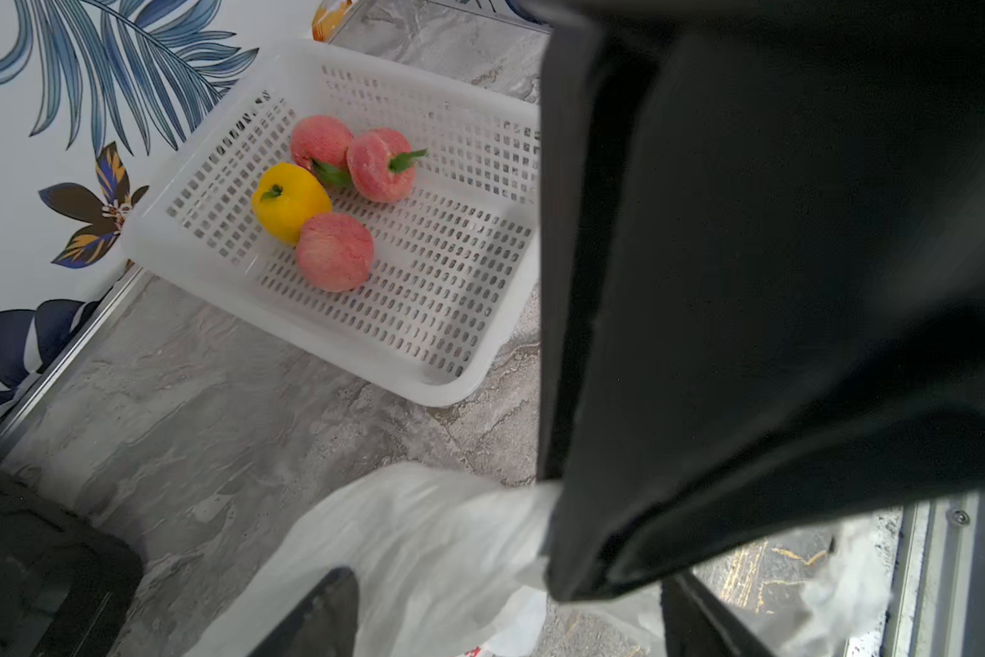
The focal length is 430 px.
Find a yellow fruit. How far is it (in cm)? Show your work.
Location: (290, 195)
Opposite edges: (262, 224), (313, 176)
Apparent size = sqrt((313 - 262)**2 + (224 - 176)**2) = 70 px
Actual size ~ 6.7 cm
Depth = focal length * actual size / apparent size = 430 * 6.7 / 70 = 41.2 cm
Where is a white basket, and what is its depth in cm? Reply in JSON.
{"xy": [416, 330], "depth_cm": 42.9}
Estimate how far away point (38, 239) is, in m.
0.400
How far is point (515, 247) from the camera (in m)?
0.455
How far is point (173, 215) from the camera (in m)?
0.381
